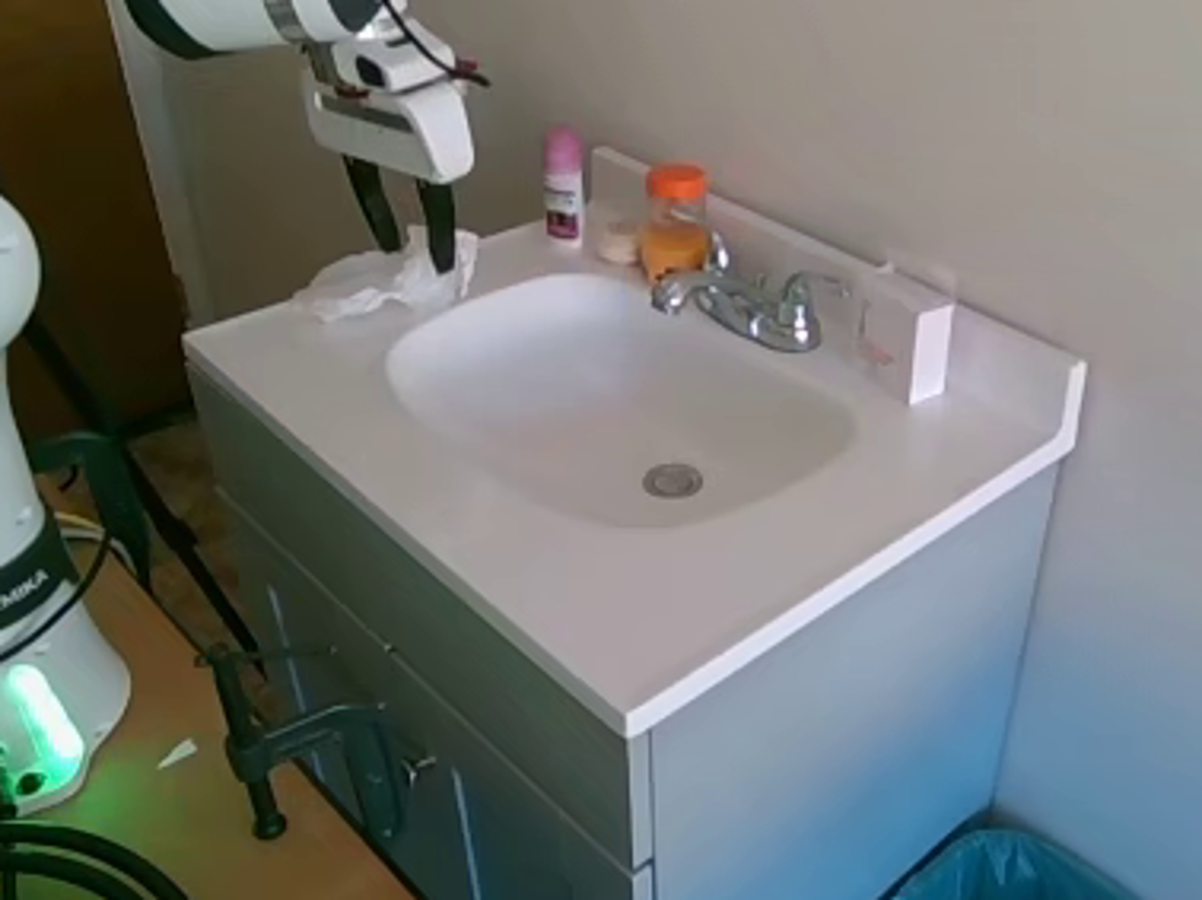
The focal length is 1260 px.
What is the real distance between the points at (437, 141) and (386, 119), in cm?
6.5
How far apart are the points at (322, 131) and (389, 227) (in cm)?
9.9
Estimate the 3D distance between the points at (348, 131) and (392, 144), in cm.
6.9
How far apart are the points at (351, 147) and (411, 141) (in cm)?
10.5
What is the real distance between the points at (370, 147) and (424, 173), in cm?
7.7
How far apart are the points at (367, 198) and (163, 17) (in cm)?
26.3
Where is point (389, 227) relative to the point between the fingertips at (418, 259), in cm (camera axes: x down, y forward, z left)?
-3.1, 1.3, 3.0
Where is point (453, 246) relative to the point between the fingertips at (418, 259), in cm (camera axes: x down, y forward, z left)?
-0.5, -3.8, -4.1
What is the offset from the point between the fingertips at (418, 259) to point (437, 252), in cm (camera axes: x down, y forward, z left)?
0.2, -4.8, -3.0
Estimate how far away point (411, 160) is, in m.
1.04
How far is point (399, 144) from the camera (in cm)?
104.2
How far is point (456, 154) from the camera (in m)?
1.02
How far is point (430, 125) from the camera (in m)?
1.00
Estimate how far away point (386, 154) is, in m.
1.06
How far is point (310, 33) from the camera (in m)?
0.92
